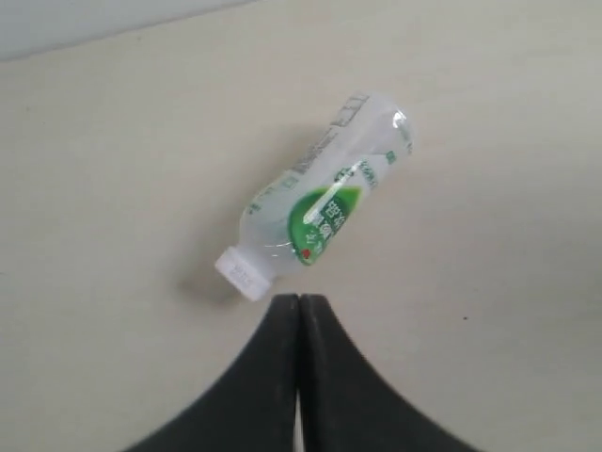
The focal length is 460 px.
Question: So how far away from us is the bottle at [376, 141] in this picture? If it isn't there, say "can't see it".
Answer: It's roughly 13.0in from the lens.

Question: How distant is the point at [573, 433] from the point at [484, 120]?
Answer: The distance is about 9.3in.

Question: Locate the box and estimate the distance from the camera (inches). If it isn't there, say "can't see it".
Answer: can't see it

